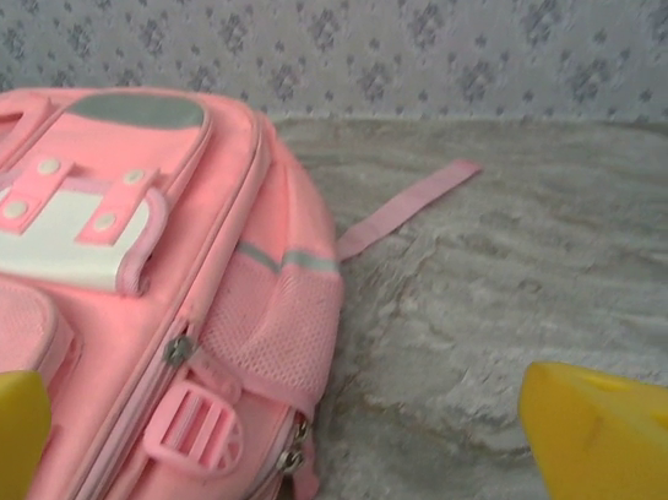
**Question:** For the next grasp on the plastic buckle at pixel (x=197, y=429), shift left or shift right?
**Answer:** Left

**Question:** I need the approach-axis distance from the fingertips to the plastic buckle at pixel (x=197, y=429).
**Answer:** ~3 inches

